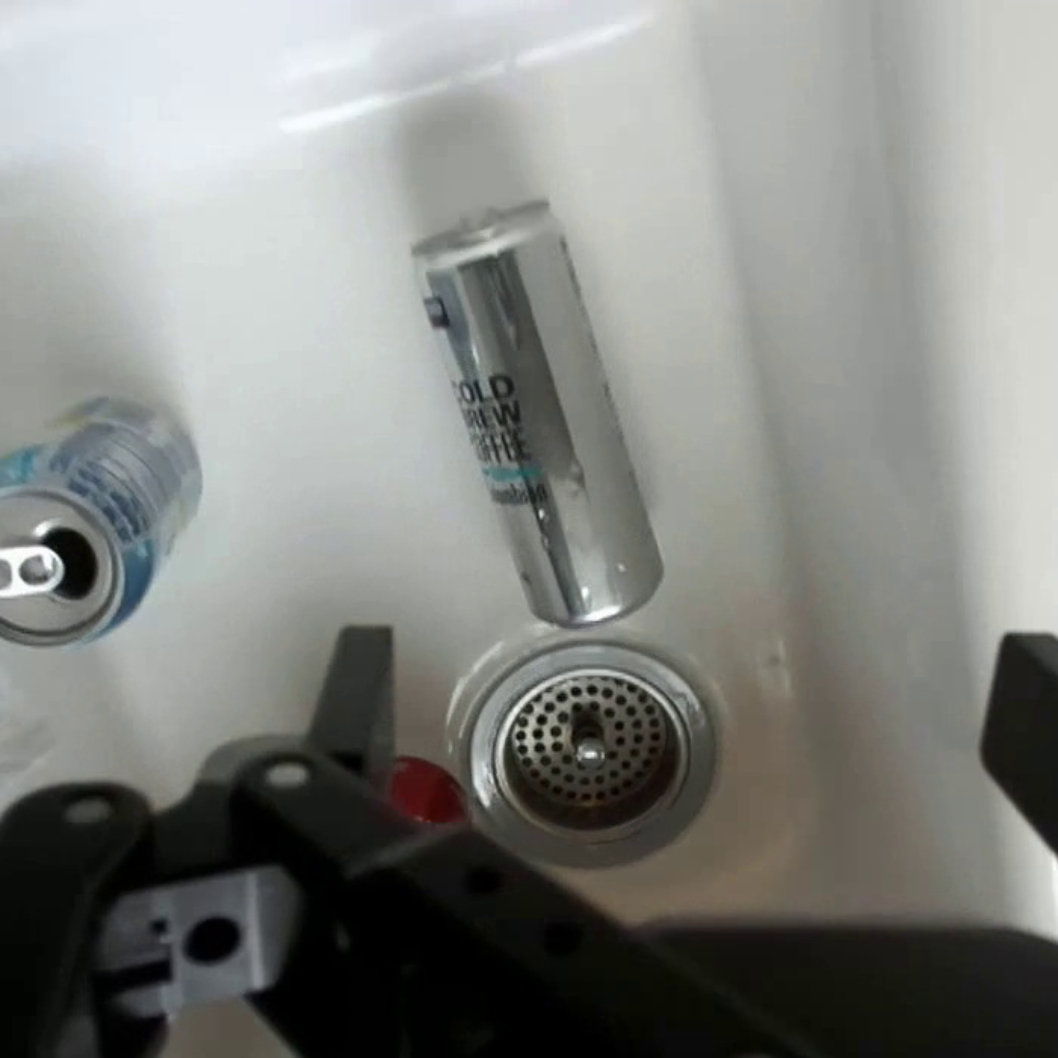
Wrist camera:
The breadth of the silver can located at 546,423 is about 6 cm.
From one end to the other, the silver can located at 546,423 is roughly 16 cm.
Of the silver can located at 546,423 and the blue can located at 71,520, the one in front from the camera's view is the blue can.
